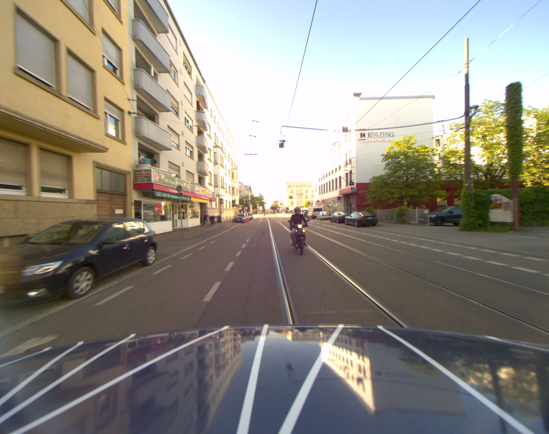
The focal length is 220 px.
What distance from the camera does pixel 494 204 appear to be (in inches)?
520

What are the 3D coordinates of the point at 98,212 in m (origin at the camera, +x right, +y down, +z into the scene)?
(-7.97, -0.22, 9.74)

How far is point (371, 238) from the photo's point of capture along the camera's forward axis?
12.9 meters

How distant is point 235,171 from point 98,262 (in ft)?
143

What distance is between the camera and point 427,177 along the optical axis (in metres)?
26.3

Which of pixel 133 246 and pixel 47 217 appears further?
pixel 47 217

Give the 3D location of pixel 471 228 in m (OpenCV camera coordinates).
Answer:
(11.55, 0.66, 13.51)

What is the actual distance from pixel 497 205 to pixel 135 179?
67.7 feet

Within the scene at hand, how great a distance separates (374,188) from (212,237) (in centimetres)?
1984

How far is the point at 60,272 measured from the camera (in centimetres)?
380

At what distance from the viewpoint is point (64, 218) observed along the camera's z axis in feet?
25.6

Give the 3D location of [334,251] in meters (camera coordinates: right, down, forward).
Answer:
(2.37, 1.38, 8.92)

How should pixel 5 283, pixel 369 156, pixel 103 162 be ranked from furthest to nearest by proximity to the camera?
pixel 369 156 → pixel 103 162 → pixel 5 283

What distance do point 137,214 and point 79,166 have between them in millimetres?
4460

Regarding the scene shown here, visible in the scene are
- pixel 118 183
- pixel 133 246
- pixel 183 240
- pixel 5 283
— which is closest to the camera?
pixel 5 283

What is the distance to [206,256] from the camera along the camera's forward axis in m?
8.86

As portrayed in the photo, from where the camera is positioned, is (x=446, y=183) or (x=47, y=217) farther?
(x=446, y=183)

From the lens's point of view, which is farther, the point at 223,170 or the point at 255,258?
the point at 223,170

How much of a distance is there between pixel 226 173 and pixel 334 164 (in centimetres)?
1997

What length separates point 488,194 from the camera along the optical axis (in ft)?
44.1

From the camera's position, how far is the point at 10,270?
11.6 feet

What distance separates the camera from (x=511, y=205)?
12336 millimetres

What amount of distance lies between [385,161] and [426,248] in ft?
69.2
